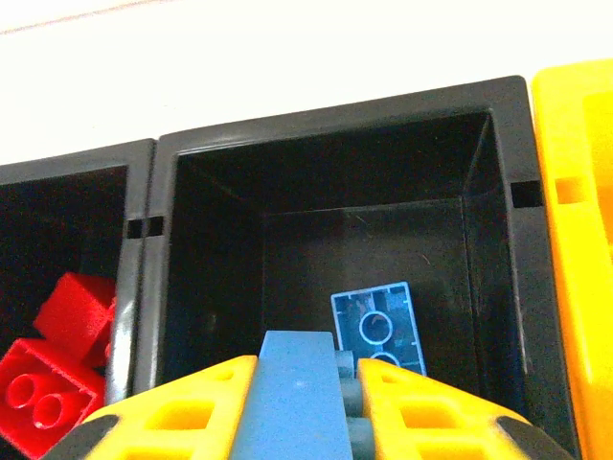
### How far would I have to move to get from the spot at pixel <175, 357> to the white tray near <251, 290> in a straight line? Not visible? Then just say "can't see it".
can't see it

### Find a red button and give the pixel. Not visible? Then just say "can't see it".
can't see it

### depth of the blue brick near <291, 379>
Not visible? Then just say "can't see it".
About 0.079 m.

### Could you tell me how far apart the spot at pixel <407, 239> and the spot at pixel <117, 23> really are?
About 0.263 m.

